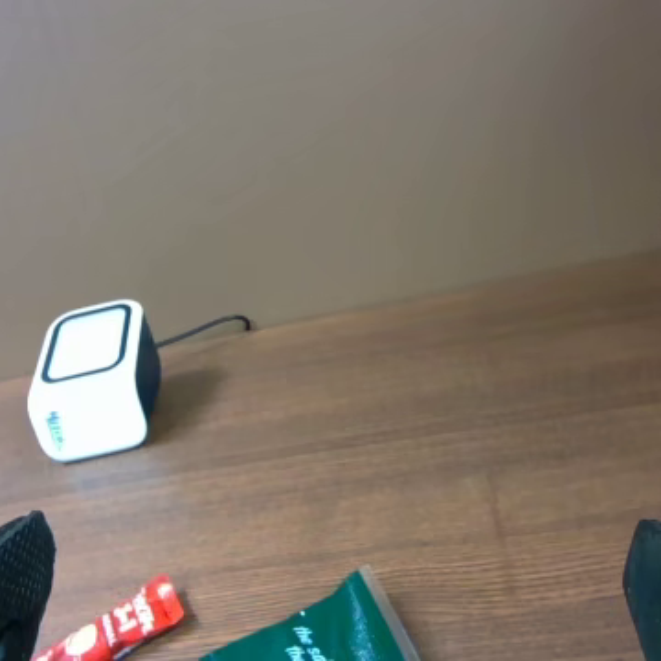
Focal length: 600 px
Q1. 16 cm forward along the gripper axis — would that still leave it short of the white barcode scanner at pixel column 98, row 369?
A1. yes

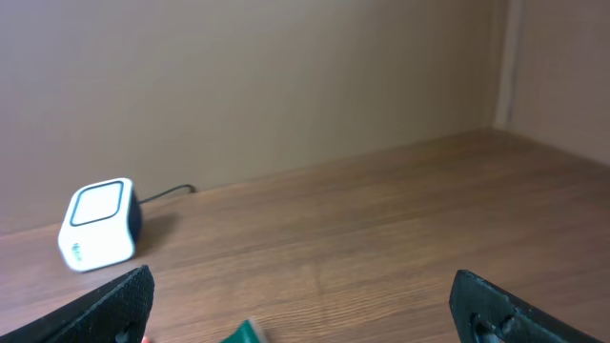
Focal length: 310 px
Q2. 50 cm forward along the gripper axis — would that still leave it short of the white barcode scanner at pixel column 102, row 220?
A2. no

